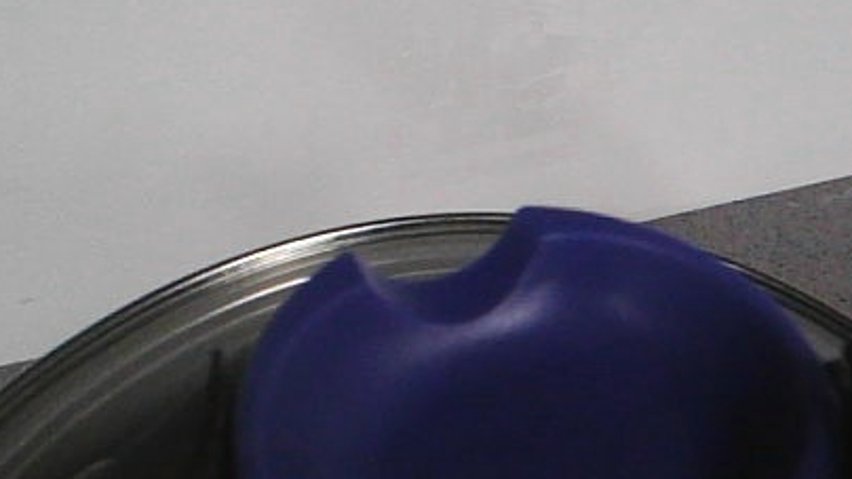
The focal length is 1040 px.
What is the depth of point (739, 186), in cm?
46.5
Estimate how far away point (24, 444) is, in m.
0.162
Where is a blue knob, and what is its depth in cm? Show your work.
Pixel: (549, 461)
Edges: (239, 444), (838, 444)
Size in pixels = 838 − 239 = 599 px
Physical size ≈ 5.8 cm
Distance from the camera = focal length × physical size ÷ size in pixels = 1040 × 5.8 ÷ 599 = 10.1 cm
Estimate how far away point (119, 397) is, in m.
0.171
